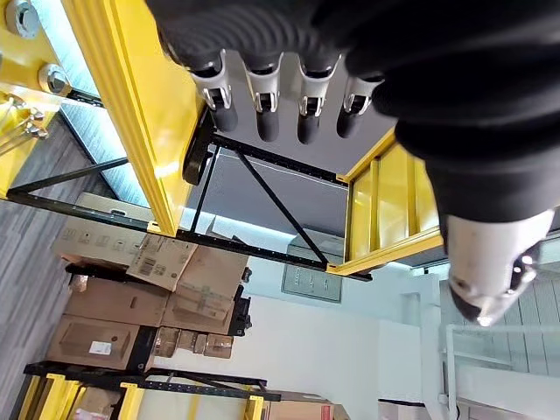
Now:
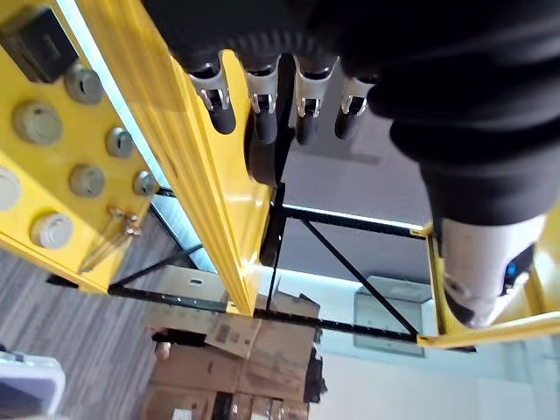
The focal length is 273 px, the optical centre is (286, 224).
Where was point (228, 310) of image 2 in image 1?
[150, 228]
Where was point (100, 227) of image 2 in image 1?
out of view
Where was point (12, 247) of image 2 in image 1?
out of view
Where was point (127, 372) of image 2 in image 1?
[35, 302]
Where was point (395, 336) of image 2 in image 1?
[308, 263]
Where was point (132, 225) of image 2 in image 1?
[36, 124]
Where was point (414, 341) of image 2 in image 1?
[324, 268]
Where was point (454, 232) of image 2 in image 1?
on the gripper
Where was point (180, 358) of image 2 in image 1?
[99, 292]
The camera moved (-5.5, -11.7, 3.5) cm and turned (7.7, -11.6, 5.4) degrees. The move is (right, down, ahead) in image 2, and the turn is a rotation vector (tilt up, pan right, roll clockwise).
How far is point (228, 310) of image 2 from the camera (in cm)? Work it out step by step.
Match in image 1: (150, 228)
Lens distortion: small
Corrected for the turn = (150, 228) rotated by (-7.7, 11.6, -5.4) degrees = (215, 273)
Disparity in y = 273 - 310 = -37 px
Pixels from centre = 273 - 224 = 49 px
Depth = (focal length · move down - pixels from centre · move ahead) / disparity = (273 · (-11.7) - 49 · 3.5) / (-37) = (-3194.1 - 171.5) / (-37) = -3365.6 / (-37) = 91.0 cm
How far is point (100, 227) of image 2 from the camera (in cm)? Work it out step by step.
Match in image 1: out of view, so can't triangulate
Depth by eye ≈ 79.5 cm
